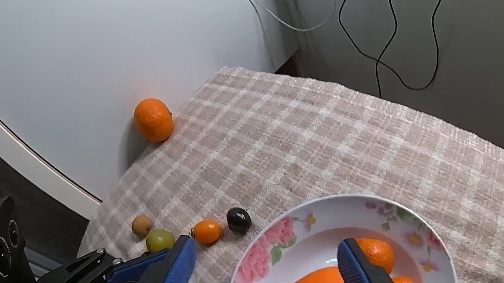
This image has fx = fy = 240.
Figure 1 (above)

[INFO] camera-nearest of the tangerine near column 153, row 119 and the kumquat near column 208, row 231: kumquat
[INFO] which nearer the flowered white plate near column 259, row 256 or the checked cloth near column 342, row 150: flowered white plate
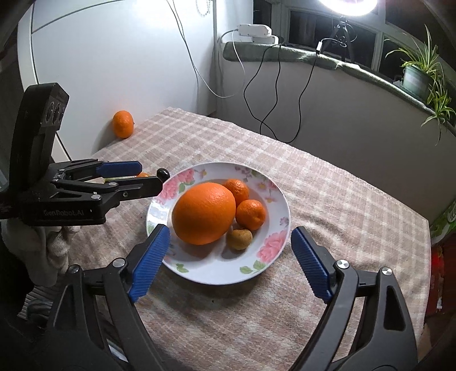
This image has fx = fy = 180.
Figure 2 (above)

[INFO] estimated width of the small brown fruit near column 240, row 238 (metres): 0.029
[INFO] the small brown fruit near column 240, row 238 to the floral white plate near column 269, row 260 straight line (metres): 0.041
